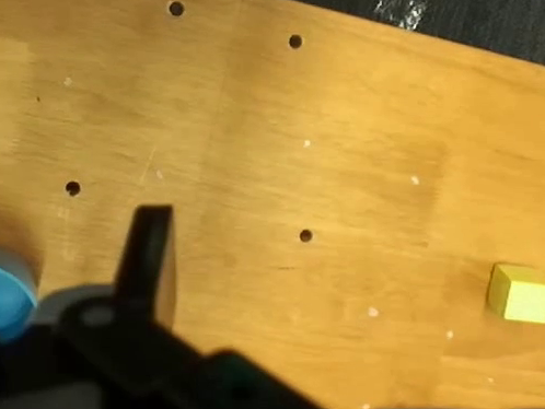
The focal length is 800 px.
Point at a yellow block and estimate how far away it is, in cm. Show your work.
Location: (520, 288)
Endpoints: (516, 320), (525, 267)
Size in pixels = √((525 - 516)² + (320 - 267)²) = 54 px
True size ≈ 3.8 cm
Distance = focal length · true size / size in pixels = 800 · 3.8 / 54 = 56.3 cm
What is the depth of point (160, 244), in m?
0.137
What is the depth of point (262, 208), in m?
0.547
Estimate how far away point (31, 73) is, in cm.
51.3
